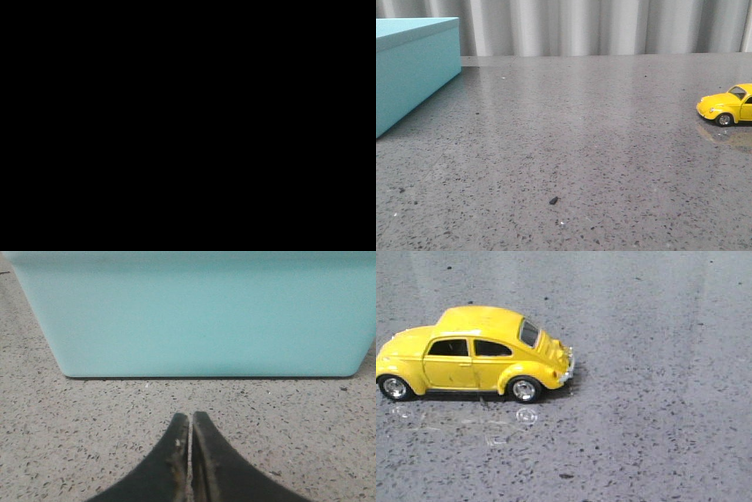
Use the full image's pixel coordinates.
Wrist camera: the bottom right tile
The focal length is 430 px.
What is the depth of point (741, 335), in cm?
30.5
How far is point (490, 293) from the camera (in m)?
0.368
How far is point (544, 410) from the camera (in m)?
0.232
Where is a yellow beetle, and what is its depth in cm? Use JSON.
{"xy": [474, 355], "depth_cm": 22.4}
